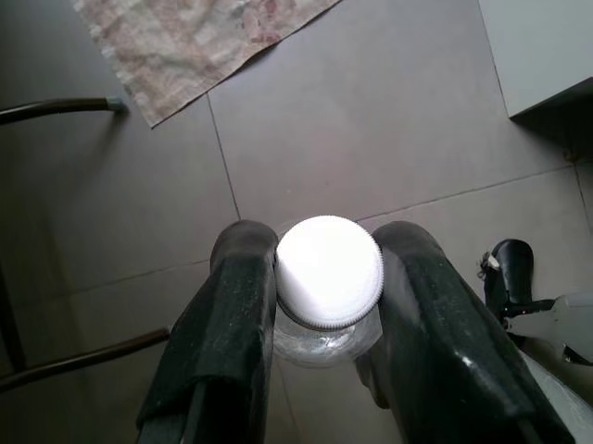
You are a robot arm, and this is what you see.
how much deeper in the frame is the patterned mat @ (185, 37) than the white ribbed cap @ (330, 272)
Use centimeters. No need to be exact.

56 cm.

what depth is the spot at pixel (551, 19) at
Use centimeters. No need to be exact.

47 cm.

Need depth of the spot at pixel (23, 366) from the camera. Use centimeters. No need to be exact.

66 cm.

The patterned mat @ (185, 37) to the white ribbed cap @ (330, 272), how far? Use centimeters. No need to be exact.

69 cm.

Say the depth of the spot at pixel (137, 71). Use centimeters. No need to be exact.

66 cm.

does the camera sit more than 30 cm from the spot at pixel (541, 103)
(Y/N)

Y.

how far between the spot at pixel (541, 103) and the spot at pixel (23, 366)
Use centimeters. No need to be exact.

96 cm.

